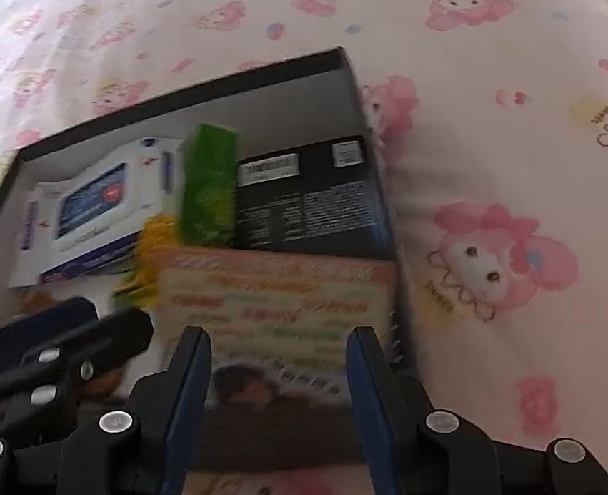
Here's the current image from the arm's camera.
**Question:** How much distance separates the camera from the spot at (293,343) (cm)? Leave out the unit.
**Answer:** 20.3

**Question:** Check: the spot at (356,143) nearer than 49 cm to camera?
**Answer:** yep

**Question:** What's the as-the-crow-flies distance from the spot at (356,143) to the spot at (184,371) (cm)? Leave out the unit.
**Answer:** 24.5

